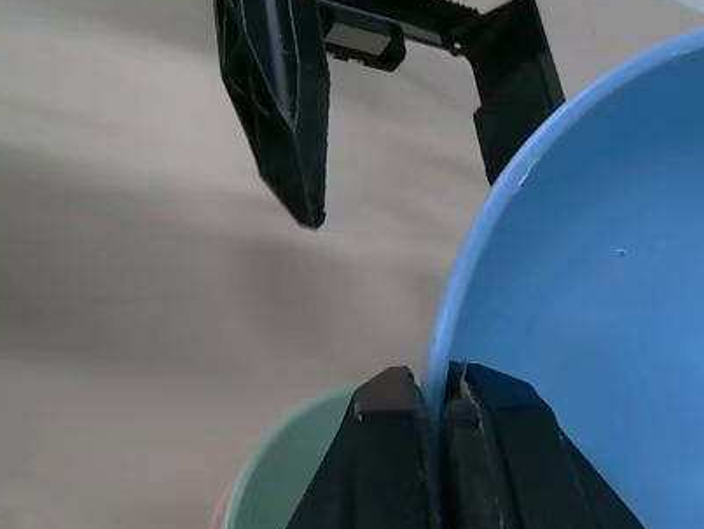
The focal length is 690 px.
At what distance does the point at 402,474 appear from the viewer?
67 mm

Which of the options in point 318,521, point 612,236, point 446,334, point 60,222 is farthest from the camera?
point 60,222

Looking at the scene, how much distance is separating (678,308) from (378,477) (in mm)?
84

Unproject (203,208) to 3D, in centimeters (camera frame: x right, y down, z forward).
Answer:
(-6.7, -2.5, 31.5)

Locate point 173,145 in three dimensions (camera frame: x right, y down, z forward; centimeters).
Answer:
(-8.3, -5.5, 32.9)

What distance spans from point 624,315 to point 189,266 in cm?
20.8

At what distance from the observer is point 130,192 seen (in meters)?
0.304

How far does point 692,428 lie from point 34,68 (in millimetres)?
308

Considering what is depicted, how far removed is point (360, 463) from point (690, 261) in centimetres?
8.8

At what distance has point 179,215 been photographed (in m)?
0.307

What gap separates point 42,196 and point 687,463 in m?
0.256

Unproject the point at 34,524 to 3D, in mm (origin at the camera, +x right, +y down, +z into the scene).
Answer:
(-102, 83, 215)

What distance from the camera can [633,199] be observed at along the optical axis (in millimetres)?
120

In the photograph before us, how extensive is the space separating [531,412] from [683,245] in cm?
6.8

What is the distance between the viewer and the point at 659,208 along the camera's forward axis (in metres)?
0.123

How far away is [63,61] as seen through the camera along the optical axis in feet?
1.083

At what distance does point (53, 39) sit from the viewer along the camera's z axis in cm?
33.5

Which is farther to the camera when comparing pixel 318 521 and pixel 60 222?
pixel 60 222

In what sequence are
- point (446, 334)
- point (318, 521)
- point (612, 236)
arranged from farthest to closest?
point (612, 236)
point (446, 334)
point (318, 521)

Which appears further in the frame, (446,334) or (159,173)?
(159,173)

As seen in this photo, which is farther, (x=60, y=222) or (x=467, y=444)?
(x=60, y=222)

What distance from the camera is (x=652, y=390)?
0.125 m

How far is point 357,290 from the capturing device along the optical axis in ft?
1.053
